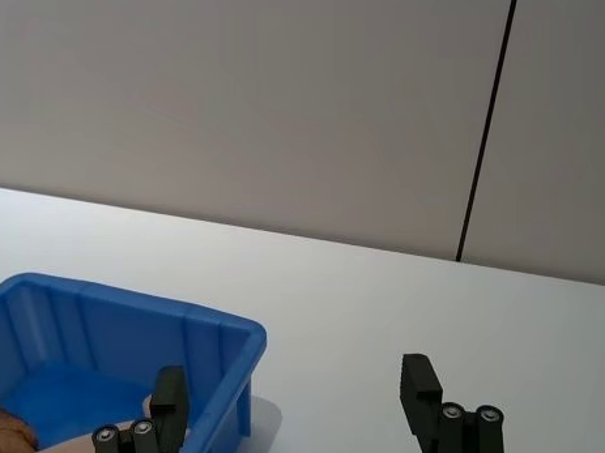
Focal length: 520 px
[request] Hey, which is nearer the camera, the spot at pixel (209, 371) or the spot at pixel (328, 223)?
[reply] spot at pixel (209, 371)
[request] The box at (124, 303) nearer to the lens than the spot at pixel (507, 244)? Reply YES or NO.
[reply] YES
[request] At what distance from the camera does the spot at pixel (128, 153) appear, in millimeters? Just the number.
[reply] 544
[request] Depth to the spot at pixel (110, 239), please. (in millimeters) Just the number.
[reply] 507
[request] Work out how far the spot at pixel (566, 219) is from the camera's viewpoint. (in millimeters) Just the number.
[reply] 462
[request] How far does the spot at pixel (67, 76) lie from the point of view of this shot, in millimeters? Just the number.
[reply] 522
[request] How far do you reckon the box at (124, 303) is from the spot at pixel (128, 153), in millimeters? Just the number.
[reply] 278
